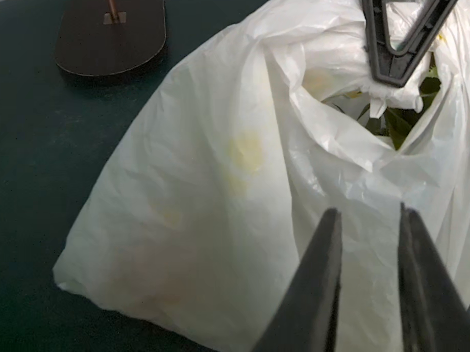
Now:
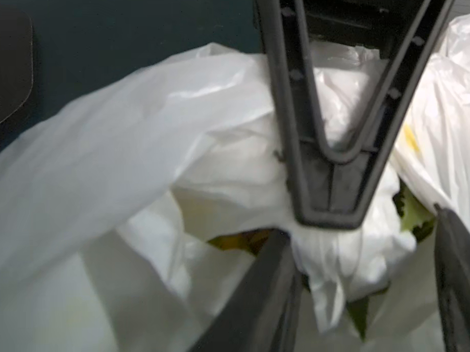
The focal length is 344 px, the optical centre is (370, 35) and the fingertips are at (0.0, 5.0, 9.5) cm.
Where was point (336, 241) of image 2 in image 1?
[391, 91]
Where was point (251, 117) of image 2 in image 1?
[355, 22]
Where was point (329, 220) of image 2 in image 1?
[389, 80]
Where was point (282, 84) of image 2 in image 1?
[370, 13]
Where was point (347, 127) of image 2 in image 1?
[403, 39]
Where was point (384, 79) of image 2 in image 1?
[424, 18]
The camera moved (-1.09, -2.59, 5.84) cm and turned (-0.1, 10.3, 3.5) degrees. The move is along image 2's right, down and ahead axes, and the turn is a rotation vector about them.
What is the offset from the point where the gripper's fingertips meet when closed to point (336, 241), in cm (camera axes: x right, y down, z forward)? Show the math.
Match in image 1: (391, 91)
Lens distortion: small
Without the rotation = (391, 91) rotated by (0.1, -10.3, -3.5) degrees = (332, 91)
Disparity in y = 91 - 241 = -150 px
Pixels from centre = 91 - 35 = 56 px
Depth = (focal length * move down - pixels from centre * move ahead) / disparity = (344 * (-2.59) - 56 * 5.84) / (-150) = (-890.96 - 327.04) / (-150) = -1218 / (-150) = 8.1 cm
Right of the camera ≈ -0.8 cm
Down from the camera ≈ 4.6 cm
From the fingertips = (right, down, depth) - fingertips = (-0.8, 4.6, 8.1) - (0.0, 5.0, 9.5) = (-0.8, -0.4, -1.4) cm
If I closed now, would that point be between the fingertips? maybe
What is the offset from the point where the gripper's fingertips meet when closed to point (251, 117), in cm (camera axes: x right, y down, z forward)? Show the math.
Match in image 1: (355, 22)
Lens distortion: small
Without the rotation = (355, 22) rotated by (0.1, -10.3, -3.5) degrees = (291, 24)
Disparity in y = 24 - 117 = -93 px
Pixels from centre = 24 - 35 = -11 px
Depth = (focal length * move down - pixels from centre * move ahead) / disparity = (344 * (-2.59) - (-11) * 5.84) / (-93) = (-890.96 - (-64.24)) / (-93) = -826.72 / (-93) = 8.9 cm
Right of the camera = (x - centre x) * depth / focal length = (251 - 370) * 8.9 / 344 = -3.1 cm
Down from the camera = (y - centre y) * depth / focal length = (117 - 35) * 8.9 / 344 = 2.1 cm
From the fingertips = (right, down, depth) - fingertips = (-3.1, 2.1, 8.9) - (0.0, 5.0, 9.5) = (-3.1, -2.9, -0.6) cm
If I closed now, would that point be between the fingertips? no
